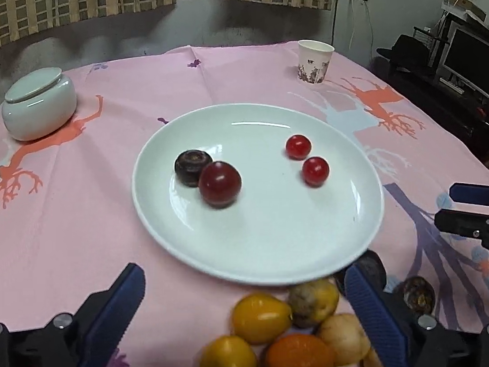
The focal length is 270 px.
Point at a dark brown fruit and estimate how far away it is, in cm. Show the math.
Pixel: (191, 162)
Opposite edges: (181, 182), (200, 150)
Apparent size = sqrt((200 - 181)^2 + (182 - 150)^2) = 37 px
Actual size: about 4.0 cm
Depth = focal length * actual size / apparent size = 270 * 4.0 / 37 = 29.2 cm
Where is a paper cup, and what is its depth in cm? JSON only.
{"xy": [314, 54], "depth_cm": 44.4}
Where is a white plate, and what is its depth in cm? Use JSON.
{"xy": [284, 231], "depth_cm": 24.9}
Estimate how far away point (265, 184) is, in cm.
29.0
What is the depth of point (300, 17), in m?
1.018
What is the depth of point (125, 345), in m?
0.166
